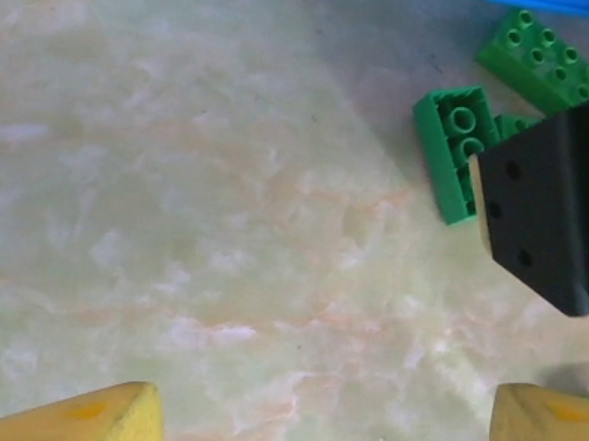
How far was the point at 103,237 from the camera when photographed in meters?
0.245

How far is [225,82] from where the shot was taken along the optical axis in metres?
0.275

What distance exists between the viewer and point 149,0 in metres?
0.274

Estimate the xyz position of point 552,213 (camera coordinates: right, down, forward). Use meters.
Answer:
(0.072, -0.002, 0.161)

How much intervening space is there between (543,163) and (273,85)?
153mm

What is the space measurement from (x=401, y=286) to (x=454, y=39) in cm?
14.2

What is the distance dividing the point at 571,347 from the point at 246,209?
0.582ft

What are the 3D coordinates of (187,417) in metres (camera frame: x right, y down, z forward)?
(-0.042, 0.078, 0.238)

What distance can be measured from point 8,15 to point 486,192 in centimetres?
21.5

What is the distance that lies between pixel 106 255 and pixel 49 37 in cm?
10.0

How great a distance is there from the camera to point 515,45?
297 millimetres

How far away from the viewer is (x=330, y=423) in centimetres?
25.2

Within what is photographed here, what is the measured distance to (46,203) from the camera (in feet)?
0.795

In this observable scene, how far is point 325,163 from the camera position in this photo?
0.279 m

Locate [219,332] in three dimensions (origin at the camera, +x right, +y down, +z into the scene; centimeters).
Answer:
(-3.1, 4.7, 24.9)

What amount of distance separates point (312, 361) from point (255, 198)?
0.076 metres

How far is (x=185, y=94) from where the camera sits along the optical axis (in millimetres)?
268

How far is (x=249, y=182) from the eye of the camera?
267 millimetres

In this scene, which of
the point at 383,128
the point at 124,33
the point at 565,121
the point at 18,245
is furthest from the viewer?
the point at 383,128

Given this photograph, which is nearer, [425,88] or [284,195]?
[284,195]

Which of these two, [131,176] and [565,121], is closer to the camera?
[565,121]

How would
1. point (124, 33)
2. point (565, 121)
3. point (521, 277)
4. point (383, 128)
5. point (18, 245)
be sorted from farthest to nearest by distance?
point (383, 128) → point (124, 33) → point (18, 245) → point (521, 277) → point (565, 121)
